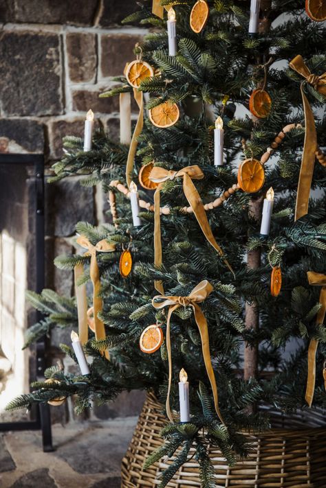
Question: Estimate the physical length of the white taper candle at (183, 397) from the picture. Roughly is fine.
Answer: 0.1 m

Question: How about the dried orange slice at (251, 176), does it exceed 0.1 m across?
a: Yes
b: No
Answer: b

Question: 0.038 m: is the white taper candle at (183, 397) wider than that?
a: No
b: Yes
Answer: a

